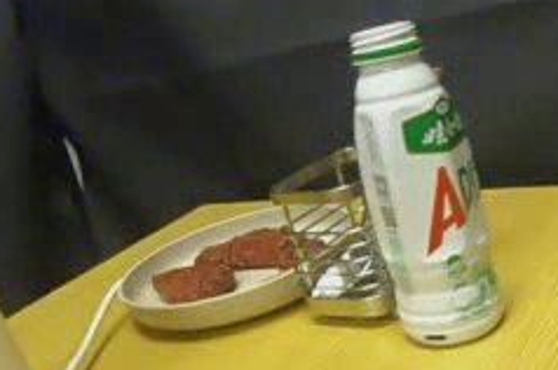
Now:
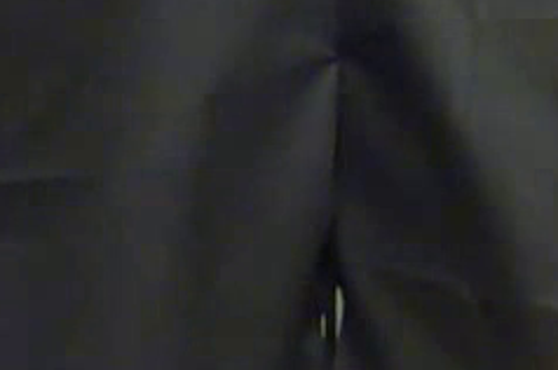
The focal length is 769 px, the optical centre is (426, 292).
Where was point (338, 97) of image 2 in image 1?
out of view
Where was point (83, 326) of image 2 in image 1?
out of view
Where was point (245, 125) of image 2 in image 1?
out of view
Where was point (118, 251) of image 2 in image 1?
out of view
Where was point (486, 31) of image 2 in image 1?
out of view
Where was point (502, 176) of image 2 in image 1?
out of view
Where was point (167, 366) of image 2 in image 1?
out of view
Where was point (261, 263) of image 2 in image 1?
out of view
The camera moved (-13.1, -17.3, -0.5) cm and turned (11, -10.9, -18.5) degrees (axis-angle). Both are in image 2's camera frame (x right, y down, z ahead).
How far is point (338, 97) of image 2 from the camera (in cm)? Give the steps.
Match in image 1: out of view, so can't triangulate
Depth ~ 113.7 cm
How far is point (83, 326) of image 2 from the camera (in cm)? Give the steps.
Match in image 1: out of view, so can't triangulate
Depth ~ 90.3 cm
